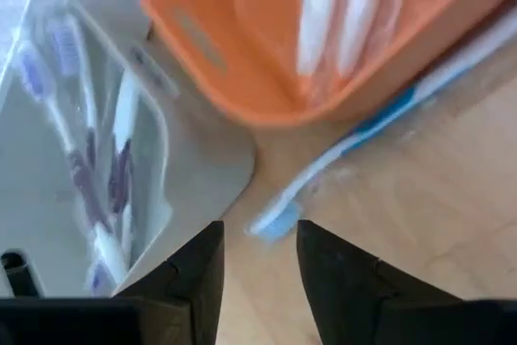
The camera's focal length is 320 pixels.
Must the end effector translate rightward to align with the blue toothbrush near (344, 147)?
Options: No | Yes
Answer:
Yes
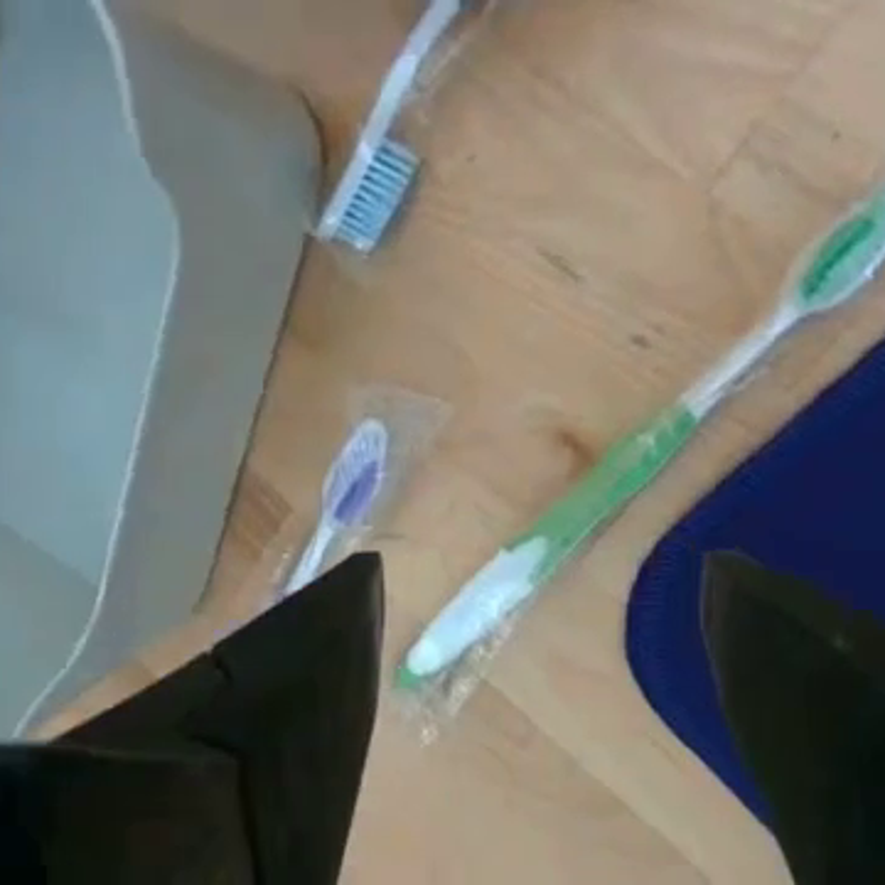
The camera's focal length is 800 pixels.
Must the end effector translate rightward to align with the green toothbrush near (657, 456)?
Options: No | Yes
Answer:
Yes
